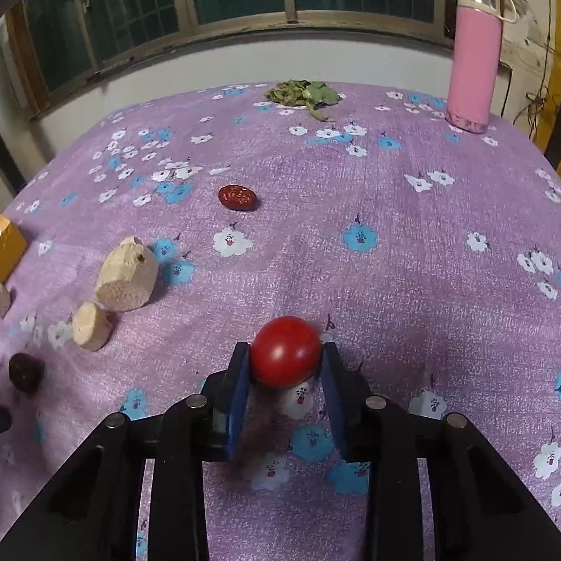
Suppose the red tomato seen at (286, 348) slid a tiny bit left within the picture. Would its on-screen distance from the pink bottle seen at (474, 89) grow? -> Yes
If x-coordinates increased from the right edge toward the left edge, would the pink bottle seen at (474, 89) have a higher x-coordinate than the red tomato seen at (286, 348)? -> No
Would the red tomato seen at (286, 348) lead if the pink bottle seen at (474, 89) and the red tomato seen at (286, 348) got reeled in toward the camera together? -> Yes
A rope from the camera is just long enough to reach the red tomato seen at (286, 348). Would it reach the pink bottle seen at (474, 89) too? -> No
